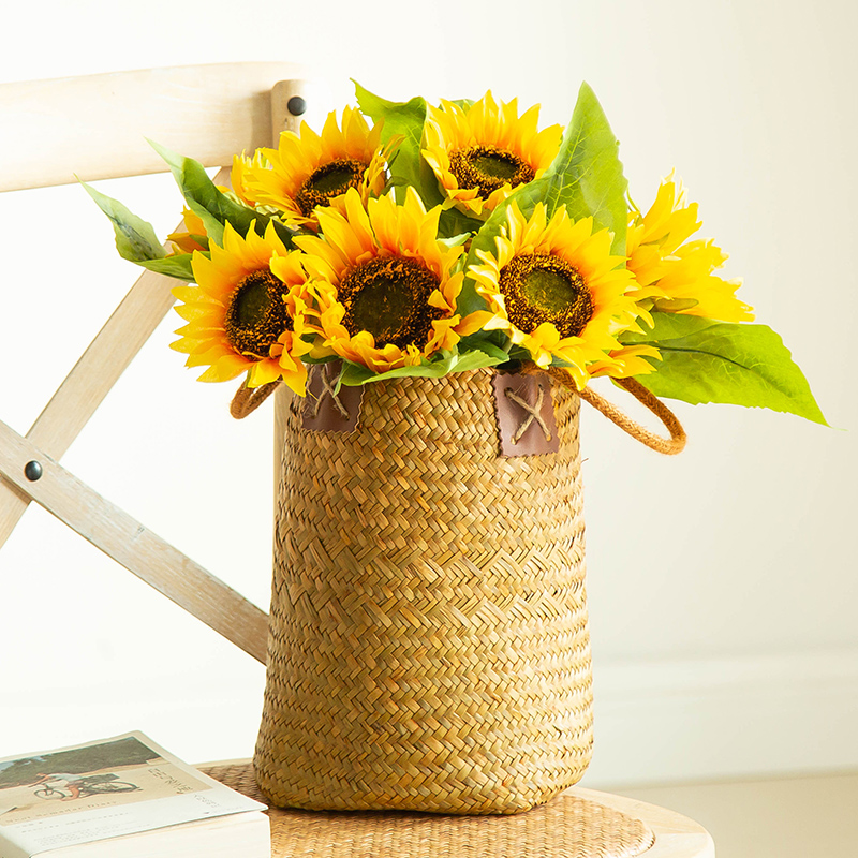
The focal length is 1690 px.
How far does the sunflower bouquet at (457, 261) extend at its longest?
[A] 45.2cm
[B] 28.1cm
Answer: [A] 45.2cm
Ignore everything else; how wide is the woven seagrass basket?
[A] 33.9cm
[B] 20.7cm
[C] 12.6cm
Answer: [B] 20.7cm
Teleop here, how wide is the yellow sunflower at (383, 282) so I can set the jaws?
[A] 11.2cm
[B] 5.8cm
Answer: [A] 11.2cm
Before the grasp: does the dark sunflower center at (390, 300) fit within a 10cm grip aperture?
[A] Yes
[B] No
Answer: [A] Yes
